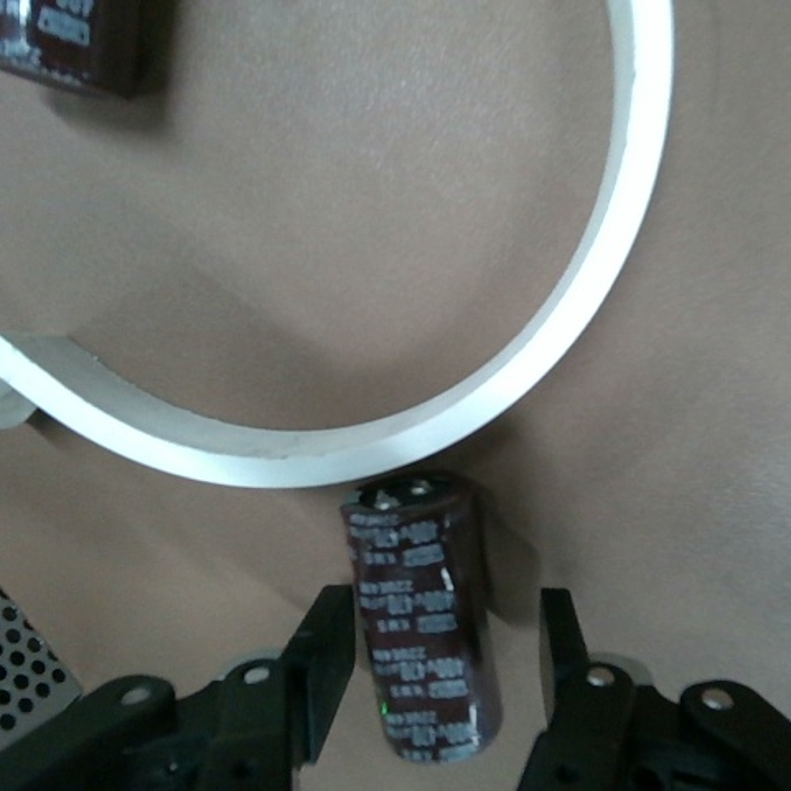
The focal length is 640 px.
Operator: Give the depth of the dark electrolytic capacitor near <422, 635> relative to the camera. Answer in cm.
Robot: Somewhere near 14.1 cm.
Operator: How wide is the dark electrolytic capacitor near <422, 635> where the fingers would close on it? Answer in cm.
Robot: 2.9 cm
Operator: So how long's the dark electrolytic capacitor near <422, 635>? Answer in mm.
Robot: That's around 66 mm.
